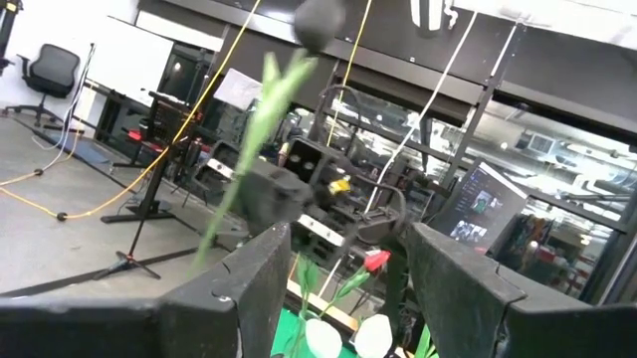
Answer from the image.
Tell me the distance between point 371,336 and point 86,263. I need it in feet.

7.6 feet.

Tell me the distance between point 535,234 and point 175,240. I need it in feet.

11.5 feet.

Tell me the distance between point 270,315 and point 594,137. I need it in feet.

13.4 feet.

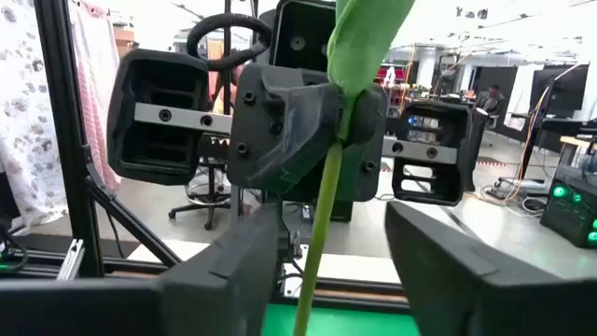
Tell me the distance between point 357,219 and point 534,78. I need it in feet.

8.8 feet.

Tell me the distance between point 147,77 and point 461,218. I need it in feet.

10.7 feet.

Tell me the distance between point 247,184 and point 25,48. I need it in feet.

9.9 feet.

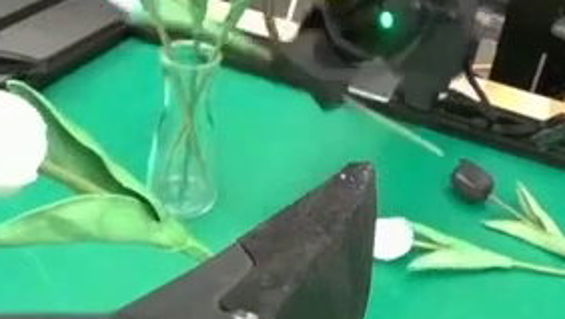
Tell me the distance between point 241,271 and point 437,3. I need it in feet.

1.2 feet.

Tell me the distance between point 481,207 and point 39,73. I need it in feet.

1.5 feet.

Tell me the distance between point 523,43 and point 513,183. I need it in feet.

1.2 feet.

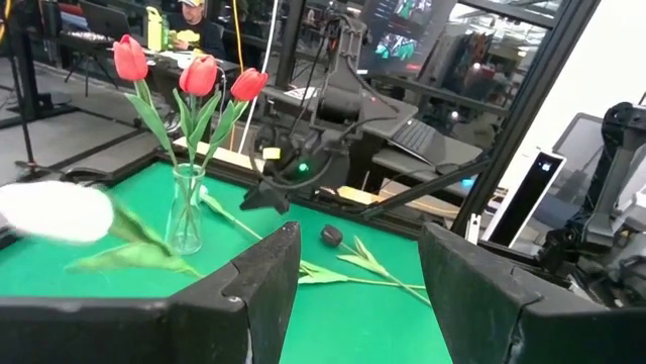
Tell me the distance between point 73,147 and point 522,252. I need it in feet.

8.8 feet.

Tell me the distance between point 341,289 and point 356,230. I need it in feet.

0.6 feet.

Tell me the distance between point 545,264 and point 476,140. I need it in feet.

10.4 feet.

